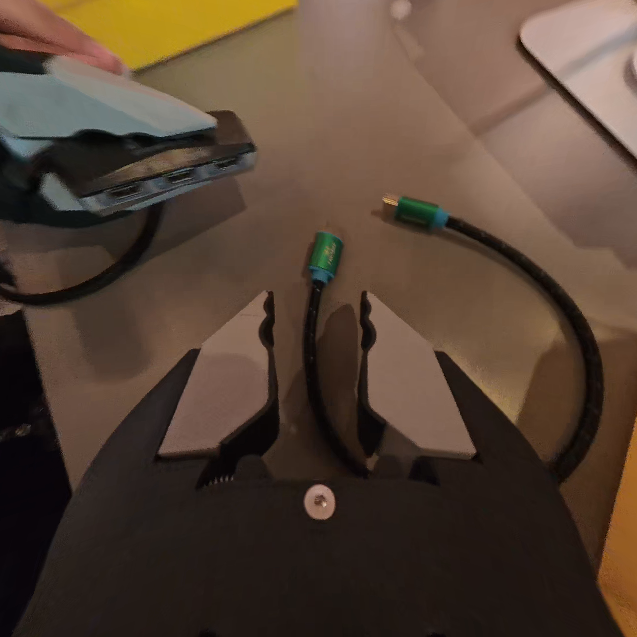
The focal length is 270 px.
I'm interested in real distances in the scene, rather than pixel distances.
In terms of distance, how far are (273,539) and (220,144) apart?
0.17 meters

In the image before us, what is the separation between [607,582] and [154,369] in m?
0.25

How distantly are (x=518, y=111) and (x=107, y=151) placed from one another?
286mm

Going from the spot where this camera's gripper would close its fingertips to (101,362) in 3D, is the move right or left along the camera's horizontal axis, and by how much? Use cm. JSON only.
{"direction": "left", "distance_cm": 13.8}

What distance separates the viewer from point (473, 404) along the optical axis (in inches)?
2.91

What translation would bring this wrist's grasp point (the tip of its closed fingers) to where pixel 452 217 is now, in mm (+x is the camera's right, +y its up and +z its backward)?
(88, 51, -21)

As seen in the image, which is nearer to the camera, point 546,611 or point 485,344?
point 546,611

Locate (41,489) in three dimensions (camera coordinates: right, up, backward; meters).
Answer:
(-0.252, -0.156, -0.243)

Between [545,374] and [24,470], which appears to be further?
[24,470]

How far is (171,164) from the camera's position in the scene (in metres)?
0.13

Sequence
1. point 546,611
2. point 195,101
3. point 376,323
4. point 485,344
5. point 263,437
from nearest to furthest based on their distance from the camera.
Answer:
point 546,611 → point 263,437 → point 376,323 → point 485,344 → point 195,101

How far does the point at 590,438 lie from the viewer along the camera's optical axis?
0.448 feet

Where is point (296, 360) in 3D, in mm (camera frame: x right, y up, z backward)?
(-13, -26, -164)

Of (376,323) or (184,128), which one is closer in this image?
(376,323)

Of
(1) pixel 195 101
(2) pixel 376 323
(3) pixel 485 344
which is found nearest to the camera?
(2) pixel 376 323

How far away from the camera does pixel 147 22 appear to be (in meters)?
0.23

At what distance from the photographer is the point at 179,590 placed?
0.130 feet

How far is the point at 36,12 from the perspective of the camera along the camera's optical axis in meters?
0.12

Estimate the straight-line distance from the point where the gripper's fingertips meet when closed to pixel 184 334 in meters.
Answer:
0.09

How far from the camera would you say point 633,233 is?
17.5 centimetres

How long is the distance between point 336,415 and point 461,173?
194mm

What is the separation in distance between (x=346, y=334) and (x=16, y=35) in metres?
0.21

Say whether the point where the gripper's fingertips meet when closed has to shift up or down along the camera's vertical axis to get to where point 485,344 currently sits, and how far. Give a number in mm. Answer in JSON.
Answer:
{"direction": "down", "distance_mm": 30}

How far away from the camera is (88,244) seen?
19.8 cm

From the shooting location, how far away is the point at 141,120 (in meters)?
0.13

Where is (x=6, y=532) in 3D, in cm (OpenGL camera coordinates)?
(-26.2, -18.0, -22.5)

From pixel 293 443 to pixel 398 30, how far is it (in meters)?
0.36
